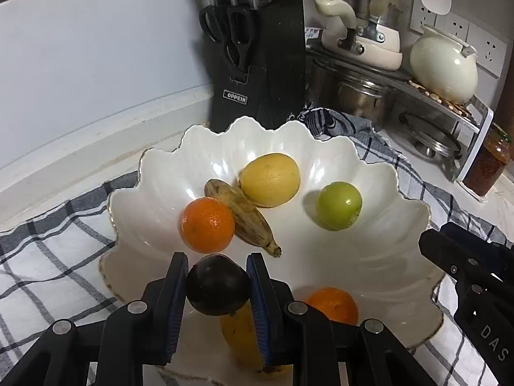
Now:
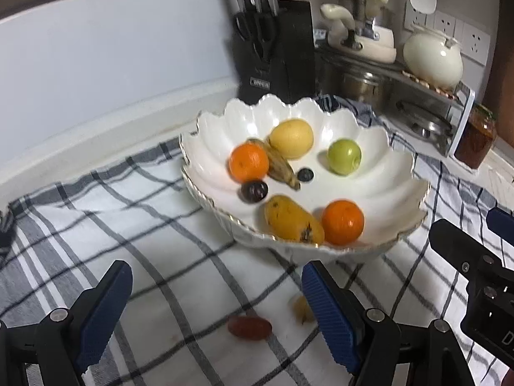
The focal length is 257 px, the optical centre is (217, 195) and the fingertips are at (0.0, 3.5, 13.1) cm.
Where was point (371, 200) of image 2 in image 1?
[370, 268]
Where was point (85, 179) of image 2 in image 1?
[19, 232]
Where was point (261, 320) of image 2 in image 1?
out of view
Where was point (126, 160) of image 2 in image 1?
[65, 205]
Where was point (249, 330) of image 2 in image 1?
out of view
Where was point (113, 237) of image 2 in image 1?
[45, 317]
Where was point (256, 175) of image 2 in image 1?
[216, 245]
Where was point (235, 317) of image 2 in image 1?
out of view
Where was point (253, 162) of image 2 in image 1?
[210, 229]
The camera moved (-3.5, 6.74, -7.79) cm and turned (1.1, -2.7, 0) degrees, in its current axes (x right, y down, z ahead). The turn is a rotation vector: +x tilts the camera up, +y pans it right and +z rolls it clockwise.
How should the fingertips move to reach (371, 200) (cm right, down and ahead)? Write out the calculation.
In image 1: (370, 268)
Lens distortion: too large to triangulate
Estimated depth ≈ 27.8 cm
Right of the camera ≈ 19.2 cm
Down from the camera ≈ 0.7 cm
From the fingertips = (right, down, depth) - fingertips = (19.2, 0.7, 27.8) - (0.0, 3.5, 13.1) = (19.2, -2.8, 14.7) cm
Between the fingers? no
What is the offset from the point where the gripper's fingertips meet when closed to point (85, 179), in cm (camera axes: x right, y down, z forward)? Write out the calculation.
In image 1: (19, 232)
Lens distortion: too large to triangulate
Estimated depth ≈ 31.4 cm
Right of the camera ≈ -17.9 cm
Down from the camera ≈ -2.1 cm
From the fingertips = (right, down, depth) - fingertips = (-17.9, -2.1, 31.4) - (0.0, 3.5, 13.1) = (-17.9, -5.6, 18.3) cm
Between the fingers? no
